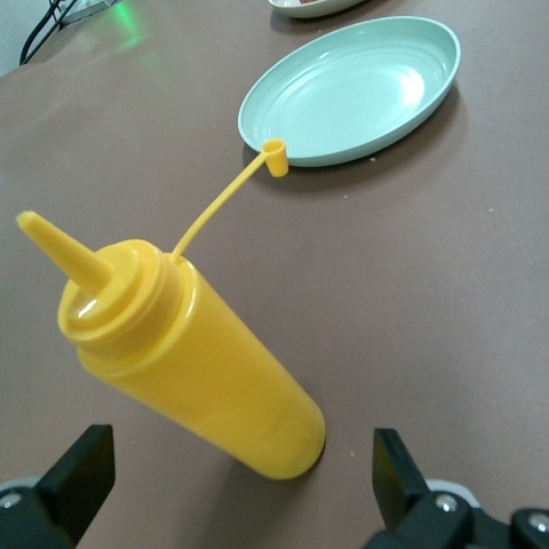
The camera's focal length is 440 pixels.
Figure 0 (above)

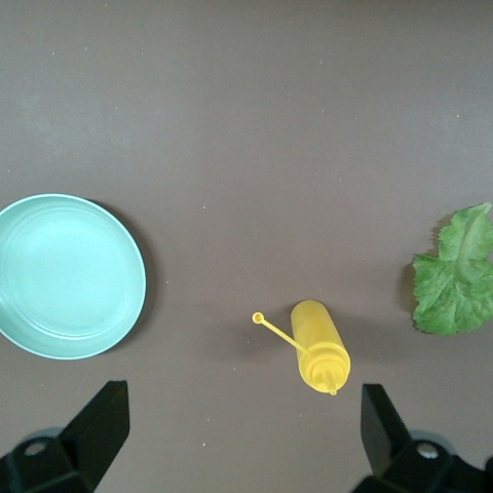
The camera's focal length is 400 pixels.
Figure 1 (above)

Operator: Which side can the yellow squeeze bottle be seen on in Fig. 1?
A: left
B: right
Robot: B: right
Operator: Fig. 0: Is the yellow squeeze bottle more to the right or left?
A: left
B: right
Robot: A: left
